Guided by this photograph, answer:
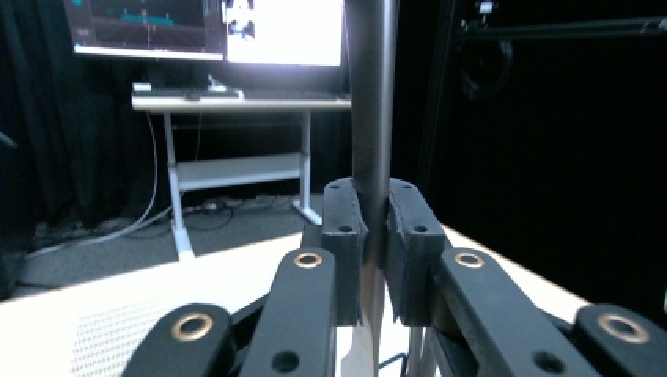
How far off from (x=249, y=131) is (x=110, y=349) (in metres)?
1.762

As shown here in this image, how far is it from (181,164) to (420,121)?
1.214 meters

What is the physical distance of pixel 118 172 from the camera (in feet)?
5.913

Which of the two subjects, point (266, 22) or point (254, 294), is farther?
point (266, 22)

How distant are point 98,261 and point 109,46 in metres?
0.950

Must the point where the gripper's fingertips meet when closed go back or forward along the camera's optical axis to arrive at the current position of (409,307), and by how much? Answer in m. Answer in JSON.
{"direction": "back", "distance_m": 0.034}

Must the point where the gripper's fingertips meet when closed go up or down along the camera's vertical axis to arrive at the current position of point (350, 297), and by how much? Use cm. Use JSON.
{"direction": "down", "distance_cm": 1.8}

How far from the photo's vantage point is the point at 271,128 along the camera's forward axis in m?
2.068

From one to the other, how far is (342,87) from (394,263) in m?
2.069

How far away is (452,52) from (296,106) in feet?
2.280

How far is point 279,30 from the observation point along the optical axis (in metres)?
1.719

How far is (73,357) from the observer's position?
0.341 m

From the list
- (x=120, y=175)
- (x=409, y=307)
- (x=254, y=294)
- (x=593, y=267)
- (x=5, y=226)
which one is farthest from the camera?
(x=120, y=175)

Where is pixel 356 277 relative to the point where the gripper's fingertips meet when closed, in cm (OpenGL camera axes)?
(-0.4, -1.3, 3.4)

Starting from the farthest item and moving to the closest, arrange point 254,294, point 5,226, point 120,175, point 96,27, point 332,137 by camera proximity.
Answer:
1. point 332,137
2. point 120,175
3. point 96,27
4. point 5,226
5. point 254,294

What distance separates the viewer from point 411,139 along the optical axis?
155.8cm

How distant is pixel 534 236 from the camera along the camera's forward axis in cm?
121.9

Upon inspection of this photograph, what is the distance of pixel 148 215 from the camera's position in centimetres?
189.7

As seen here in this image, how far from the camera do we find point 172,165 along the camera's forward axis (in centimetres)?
166.3

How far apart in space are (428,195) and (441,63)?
58.0cm

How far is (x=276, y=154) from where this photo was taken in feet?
6.984

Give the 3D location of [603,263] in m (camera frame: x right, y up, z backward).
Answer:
(0.812, -0.224, -1.021)

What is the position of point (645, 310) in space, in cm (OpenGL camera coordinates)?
(85.8, -33.4, -93.5)

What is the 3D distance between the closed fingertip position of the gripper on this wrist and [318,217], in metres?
1.908

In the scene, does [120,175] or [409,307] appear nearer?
[409,307]

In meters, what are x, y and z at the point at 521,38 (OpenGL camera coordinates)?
(0.673, 0.541, -1.216)

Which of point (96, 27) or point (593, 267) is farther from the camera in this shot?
point (96, 27)
